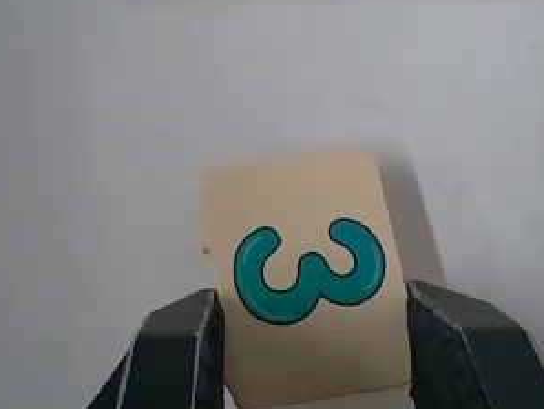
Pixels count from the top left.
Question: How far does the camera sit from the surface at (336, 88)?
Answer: 12.2 cm or so.

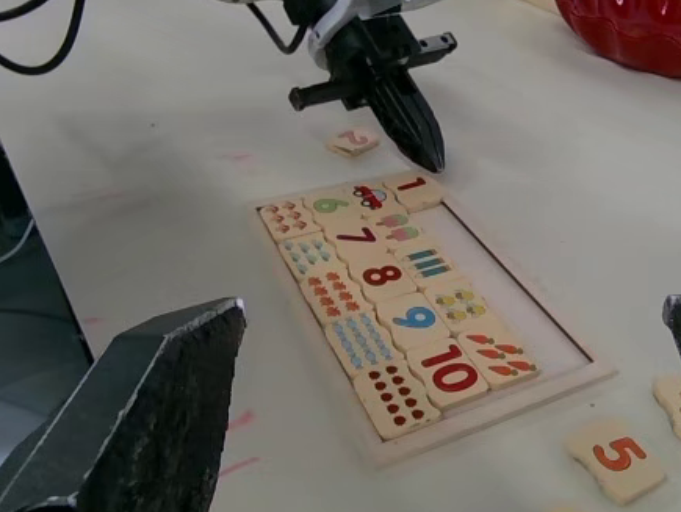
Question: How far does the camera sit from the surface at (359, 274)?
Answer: 33.0 cm or so.

